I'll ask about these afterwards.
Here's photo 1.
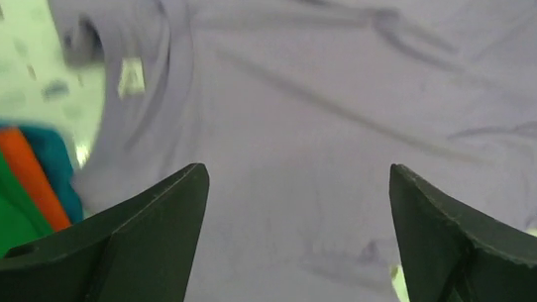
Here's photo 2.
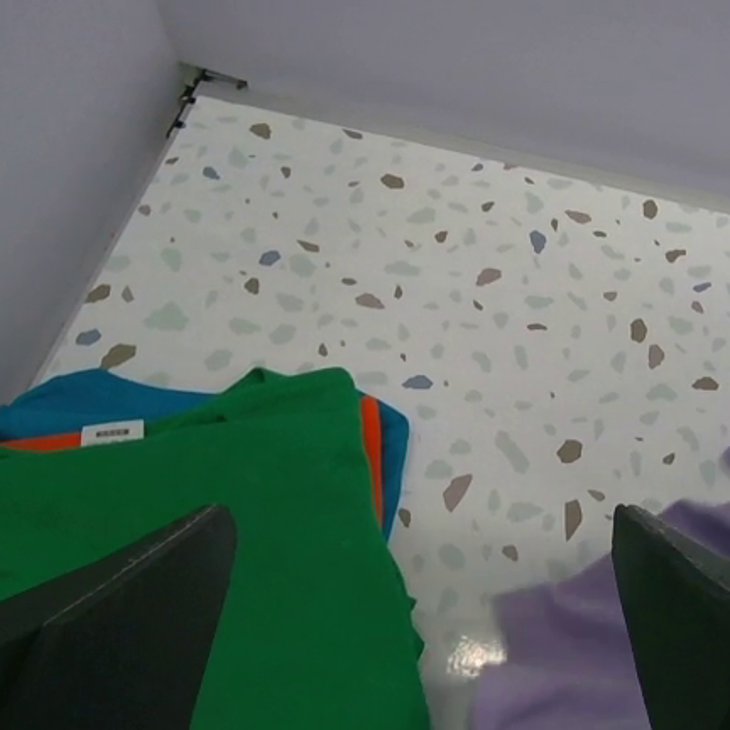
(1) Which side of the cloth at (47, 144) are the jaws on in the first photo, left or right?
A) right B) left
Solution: A
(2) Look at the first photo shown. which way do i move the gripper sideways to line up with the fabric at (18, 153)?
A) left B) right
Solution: A
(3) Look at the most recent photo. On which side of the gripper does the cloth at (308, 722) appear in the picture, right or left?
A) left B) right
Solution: A
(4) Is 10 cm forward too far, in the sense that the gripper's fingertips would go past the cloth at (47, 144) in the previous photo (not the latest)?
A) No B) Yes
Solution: B
